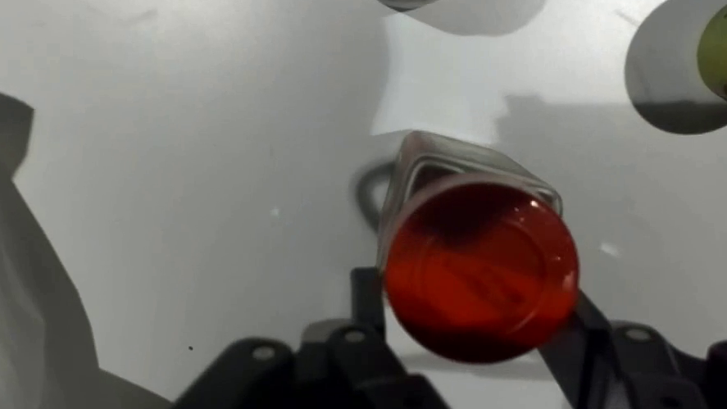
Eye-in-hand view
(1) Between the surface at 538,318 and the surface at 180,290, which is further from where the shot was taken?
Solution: the surface at 180,290
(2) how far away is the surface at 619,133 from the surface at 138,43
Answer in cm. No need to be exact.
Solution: 19 cm
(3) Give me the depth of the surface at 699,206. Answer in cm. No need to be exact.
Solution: 24 cm
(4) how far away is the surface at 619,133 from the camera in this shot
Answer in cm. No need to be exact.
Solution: 24 cm
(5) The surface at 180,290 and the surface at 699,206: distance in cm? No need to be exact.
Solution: 22 cm
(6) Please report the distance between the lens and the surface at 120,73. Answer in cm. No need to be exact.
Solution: 24 cm
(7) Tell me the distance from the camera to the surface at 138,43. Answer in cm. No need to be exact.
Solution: 23 cm
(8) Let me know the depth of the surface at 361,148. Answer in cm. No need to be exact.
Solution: 24 cm
